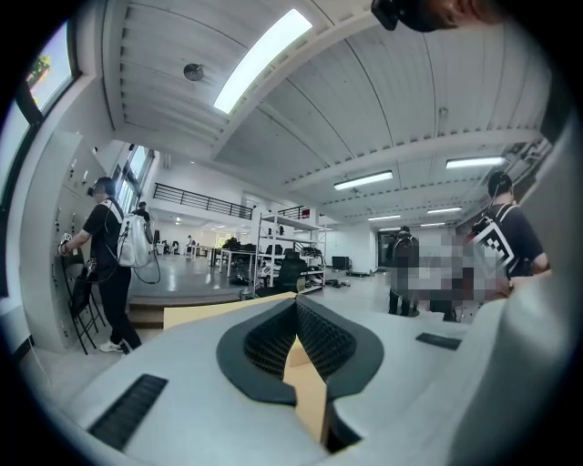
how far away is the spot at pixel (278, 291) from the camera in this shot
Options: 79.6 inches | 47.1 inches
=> 79.6 inches
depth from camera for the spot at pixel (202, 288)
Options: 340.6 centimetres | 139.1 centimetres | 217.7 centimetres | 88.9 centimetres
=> 217.7 centimetres
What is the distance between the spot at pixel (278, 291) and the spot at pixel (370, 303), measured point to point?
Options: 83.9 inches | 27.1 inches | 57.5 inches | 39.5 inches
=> 83.9 inches
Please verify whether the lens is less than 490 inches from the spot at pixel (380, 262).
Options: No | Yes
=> Yes
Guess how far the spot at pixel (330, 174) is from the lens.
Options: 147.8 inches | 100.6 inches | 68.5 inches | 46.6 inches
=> 100.6 inches
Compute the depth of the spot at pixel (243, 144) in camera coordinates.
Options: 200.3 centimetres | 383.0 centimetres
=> 200.3 centimetres
